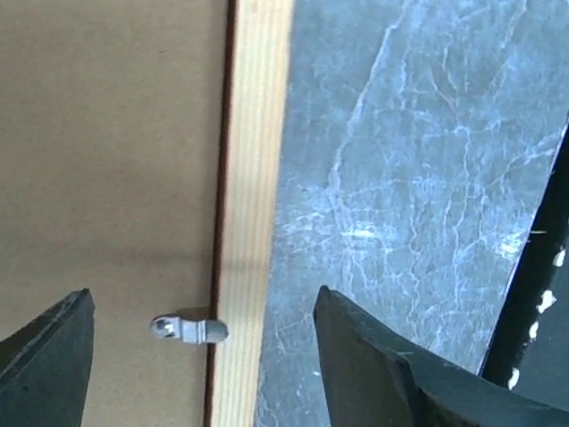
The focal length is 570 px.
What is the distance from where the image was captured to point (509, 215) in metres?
0.201

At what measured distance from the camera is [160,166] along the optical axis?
15.5 cm

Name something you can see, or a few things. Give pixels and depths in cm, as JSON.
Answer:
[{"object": "clip", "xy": [189, 330], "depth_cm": 16.9}]

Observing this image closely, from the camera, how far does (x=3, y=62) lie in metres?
0.137

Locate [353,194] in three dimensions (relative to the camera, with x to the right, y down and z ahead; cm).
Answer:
(2.1, -0.6, 18.5)

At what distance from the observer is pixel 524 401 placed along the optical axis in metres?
0.086

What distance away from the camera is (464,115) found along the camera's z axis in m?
0.186

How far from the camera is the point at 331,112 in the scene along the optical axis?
0.175m

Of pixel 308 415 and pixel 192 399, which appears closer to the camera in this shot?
pixel 192 399

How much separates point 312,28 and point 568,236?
11.6 cm

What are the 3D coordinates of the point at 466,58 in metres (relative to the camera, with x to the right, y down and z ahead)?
(0.054, -0.046, 0.180)

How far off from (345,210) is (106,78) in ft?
0.279

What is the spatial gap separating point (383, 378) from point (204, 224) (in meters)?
0.080

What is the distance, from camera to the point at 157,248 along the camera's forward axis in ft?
0.532

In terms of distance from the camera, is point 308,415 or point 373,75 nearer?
point 373,75

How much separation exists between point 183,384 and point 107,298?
0.129 feet

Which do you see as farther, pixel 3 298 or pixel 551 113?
pixel 551 113

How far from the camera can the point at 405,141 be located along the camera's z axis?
18.4 cm
